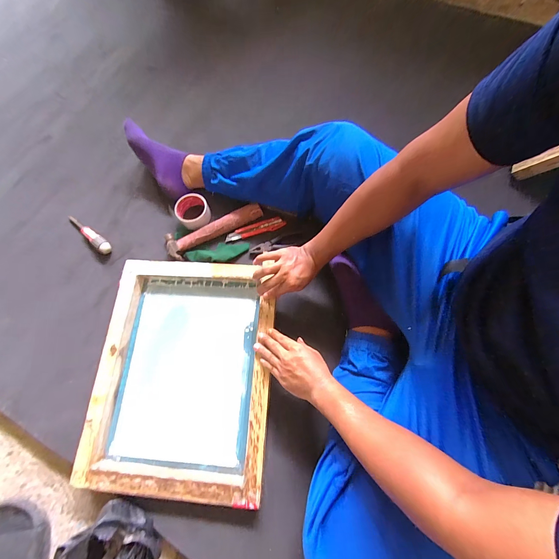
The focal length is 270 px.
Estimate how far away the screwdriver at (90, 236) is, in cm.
71.7
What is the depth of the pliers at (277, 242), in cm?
68.4
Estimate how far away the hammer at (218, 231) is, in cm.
68.4
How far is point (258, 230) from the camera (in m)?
0.694
